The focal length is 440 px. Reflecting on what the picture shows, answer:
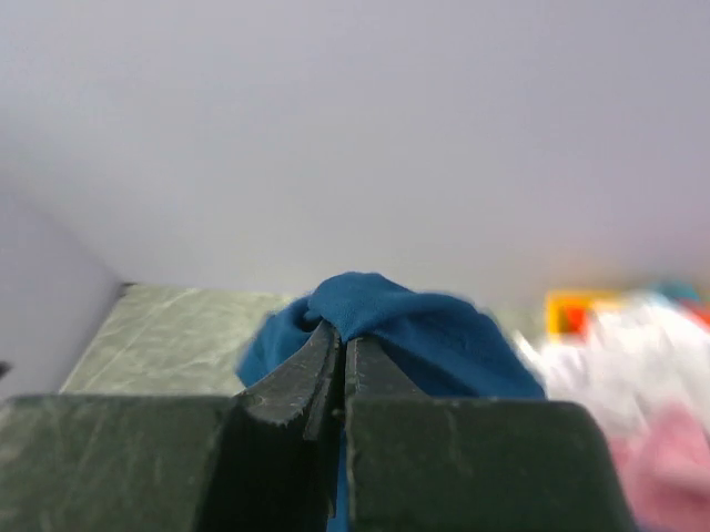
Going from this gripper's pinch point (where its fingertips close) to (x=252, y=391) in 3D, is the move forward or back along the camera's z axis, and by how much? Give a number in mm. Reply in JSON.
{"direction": "back", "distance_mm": 68}

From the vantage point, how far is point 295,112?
1.652ft

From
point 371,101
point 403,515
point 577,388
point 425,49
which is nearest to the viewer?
point 403,515

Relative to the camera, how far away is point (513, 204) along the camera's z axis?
524 millimetres

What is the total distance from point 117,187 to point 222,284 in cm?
27.0

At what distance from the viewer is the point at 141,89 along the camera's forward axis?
0.538m

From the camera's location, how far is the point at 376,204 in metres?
0.590

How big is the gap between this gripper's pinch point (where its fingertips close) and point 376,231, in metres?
0.489

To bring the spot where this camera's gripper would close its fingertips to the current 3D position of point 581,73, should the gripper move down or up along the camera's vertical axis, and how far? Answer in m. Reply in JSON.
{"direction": "up", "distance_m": 0.188}

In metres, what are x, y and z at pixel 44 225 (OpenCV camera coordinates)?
(-0.636, -0.076, 0.859)

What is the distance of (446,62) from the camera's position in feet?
1.343

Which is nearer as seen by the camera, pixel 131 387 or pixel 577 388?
pixel 577 388

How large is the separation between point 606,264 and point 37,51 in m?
0.767

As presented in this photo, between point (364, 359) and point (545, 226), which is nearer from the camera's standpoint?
point (364, 359)

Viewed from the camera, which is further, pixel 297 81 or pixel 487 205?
pixel 487 205

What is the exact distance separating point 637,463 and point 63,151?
873 mm

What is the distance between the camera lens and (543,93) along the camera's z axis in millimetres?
408

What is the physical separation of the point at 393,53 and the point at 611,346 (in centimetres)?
42.0

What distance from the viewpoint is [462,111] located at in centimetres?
44.6

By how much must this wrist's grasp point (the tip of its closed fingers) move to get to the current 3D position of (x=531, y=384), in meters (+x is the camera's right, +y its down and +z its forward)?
(0.064, 0.024, 0.003)

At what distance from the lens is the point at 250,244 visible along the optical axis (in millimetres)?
751

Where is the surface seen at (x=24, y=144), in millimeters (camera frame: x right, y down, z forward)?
(-551, -193, 700)

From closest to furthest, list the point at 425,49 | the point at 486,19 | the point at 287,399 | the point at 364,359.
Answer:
the point at 287,399
the point at 364,359
the point at 486,19
the point at 425,49

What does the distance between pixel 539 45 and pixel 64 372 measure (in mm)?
1026

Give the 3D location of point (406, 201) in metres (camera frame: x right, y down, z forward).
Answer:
(0.055, -0.081, 0.569)

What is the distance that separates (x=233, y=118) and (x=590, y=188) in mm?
426

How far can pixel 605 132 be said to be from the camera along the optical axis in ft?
1.385
